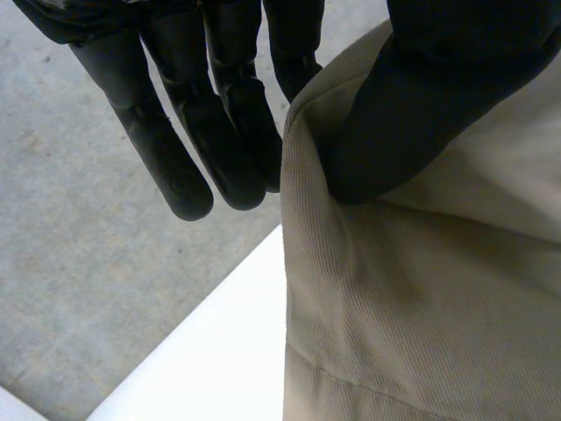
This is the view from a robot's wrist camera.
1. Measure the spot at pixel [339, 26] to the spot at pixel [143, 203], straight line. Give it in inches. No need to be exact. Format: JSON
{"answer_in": 21}
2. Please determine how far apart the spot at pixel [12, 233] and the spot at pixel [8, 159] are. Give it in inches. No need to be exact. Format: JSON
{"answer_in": 5}
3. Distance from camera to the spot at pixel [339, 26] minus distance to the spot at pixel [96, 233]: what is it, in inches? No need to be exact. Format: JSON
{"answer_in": 4}
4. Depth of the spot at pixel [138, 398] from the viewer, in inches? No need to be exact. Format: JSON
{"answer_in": 21}
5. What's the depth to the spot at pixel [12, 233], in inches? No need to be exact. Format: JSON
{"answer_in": 23}
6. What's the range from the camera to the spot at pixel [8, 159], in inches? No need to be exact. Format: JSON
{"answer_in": 22}
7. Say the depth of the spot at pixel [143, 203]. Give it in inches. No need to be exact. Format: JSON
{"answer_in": 25}
